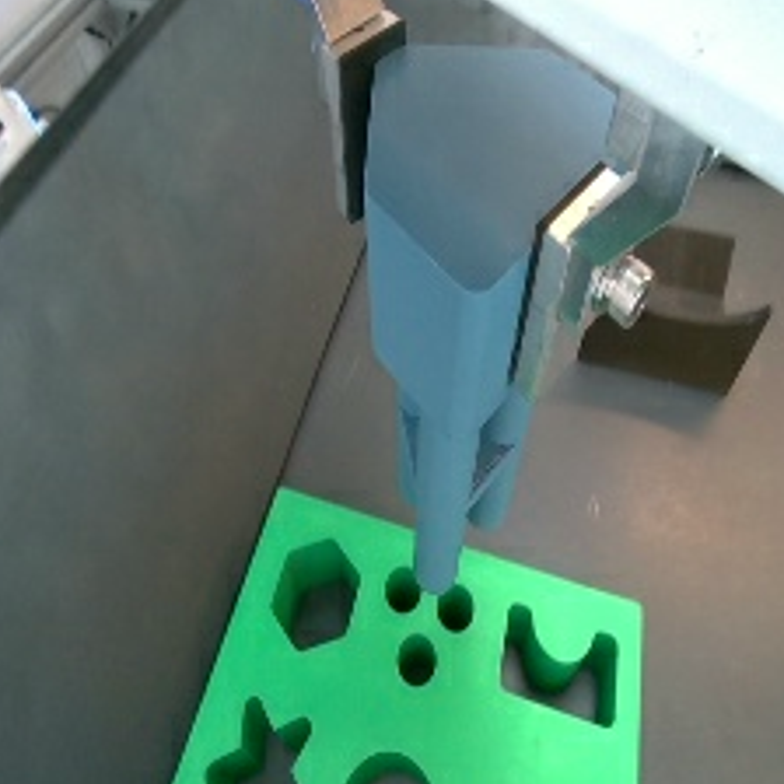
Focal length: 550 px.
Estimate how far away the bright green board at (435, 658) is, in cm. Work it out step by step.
Actual span ≈ 23.7 cm
Edges: (218, 658), (638, 658)
Span in pixels = 638 − 218 = 420 px
Distance from the camera = focal length × actual span / span in pixels = 550 × 23.7 / 420 = 31.0 cm
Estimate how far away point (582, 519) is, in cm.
39.7
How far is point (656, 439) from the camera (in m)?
0.424
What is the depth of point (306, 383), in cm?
44.6
